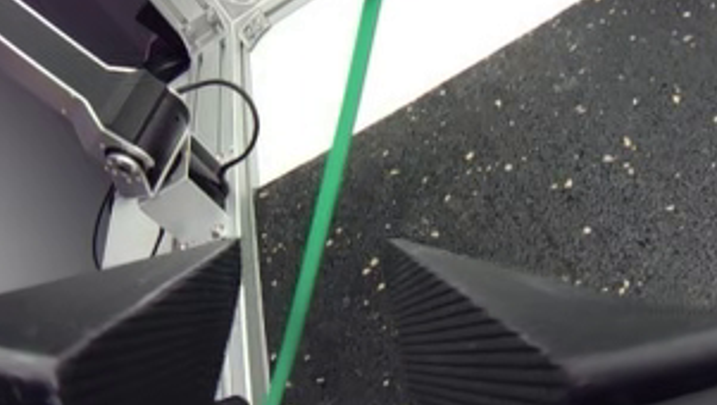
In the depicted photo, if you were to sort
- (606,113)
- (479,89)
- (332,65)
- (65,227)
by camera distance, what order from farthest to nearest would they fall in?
(65,227)
(332,65)
(479,89)
(606,113)

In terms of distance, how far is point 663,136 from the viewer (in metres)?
0.318

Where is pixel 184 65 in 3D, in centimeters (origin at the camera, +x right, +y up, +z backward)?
(-27.2, 21.0, -79.7)

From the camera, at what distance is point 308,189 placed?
473mm

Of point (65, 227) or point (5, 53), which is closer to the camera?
point (5, 53)

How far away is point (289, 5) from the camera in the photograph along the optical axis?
74.1cm

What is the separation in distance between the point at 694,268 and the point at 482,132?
19.8 cm

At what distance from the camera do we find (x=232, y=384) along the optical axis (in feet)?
1.159

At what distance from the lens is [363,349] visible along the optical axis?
350 millimetres

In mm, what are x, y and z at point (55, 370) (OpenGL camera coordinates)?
(-27, -16, -42)

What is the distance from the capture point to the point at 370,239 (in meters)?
0.406

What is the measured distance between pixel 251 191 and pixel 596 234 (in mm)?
319

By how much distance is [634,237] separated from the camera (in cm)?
29.5

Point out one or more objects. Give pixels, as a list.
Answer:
- tie (341,136)

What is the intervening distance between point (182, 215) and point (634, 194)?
0.354 metres

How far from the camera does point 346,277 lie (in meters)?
0.395

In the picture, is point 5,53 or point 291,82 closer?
point 5,53

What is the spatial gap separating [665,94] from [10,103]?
2.045m
